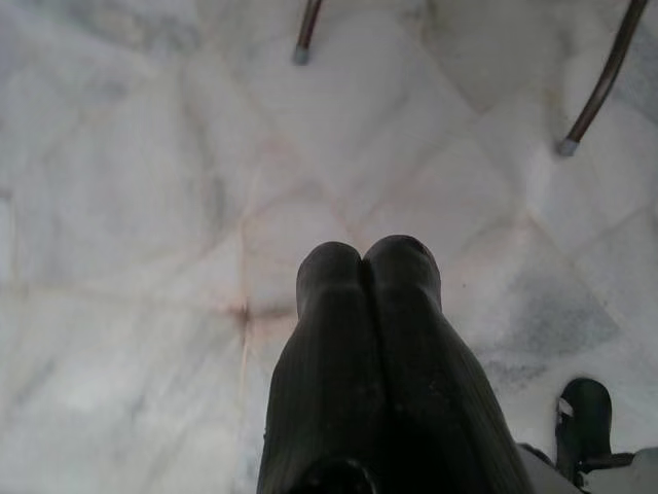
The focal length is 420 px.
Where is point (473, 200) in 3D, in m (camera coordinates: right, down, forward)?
(0.214, -0.072, 0.645)

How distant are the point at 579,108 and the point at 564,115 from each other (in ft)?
0.088

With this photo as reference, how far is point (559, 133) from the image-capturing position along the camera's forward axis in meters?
0.658

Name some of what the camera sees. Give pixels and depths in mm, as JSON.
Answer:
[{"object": "floor", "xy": [135, 205], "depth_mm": 656}]

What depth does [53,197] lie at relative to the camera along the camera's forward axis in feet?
2.183

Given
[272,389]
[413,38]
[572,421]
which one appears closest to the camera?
[272,389]

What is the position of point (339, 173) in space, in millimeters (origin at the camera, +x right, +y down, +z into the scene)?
(11, -113, 653)

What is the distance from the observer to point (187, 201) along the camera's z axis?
653 mm

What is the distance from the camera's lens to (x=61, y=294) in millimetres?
643

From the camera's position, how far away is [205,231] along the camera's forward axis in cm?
64.7

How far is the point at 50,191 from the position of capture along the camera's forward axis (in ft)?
2.189

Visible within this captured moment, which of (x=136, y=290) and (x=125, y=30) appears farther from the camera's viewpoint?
(x=125, y=30)

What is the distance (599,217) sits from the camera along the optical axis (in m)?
0.641

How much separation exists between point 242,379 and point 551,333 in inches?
18.03

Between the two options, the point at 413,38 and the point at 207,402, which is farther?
the point at 413,38

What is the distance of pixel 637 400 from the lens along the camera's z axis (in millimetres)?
605

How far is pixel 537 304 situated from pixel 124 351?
2.018ft

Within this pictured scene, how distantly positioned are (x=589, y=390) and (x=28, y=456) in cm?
81.6
